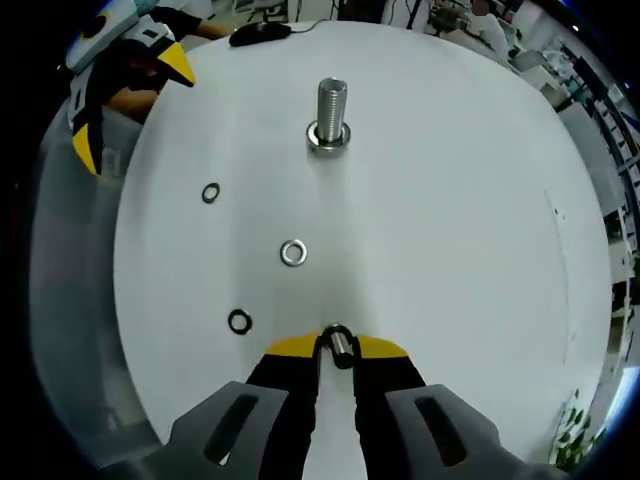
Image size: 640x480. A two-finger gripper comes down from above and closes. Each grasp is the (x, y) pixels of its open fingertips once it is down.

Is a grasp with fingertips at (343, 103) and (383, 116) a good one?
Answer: No

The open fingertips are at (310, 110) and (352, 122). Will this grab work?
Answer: Yes

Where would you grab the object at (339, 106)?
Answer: [[303, 114], [358, 121]]

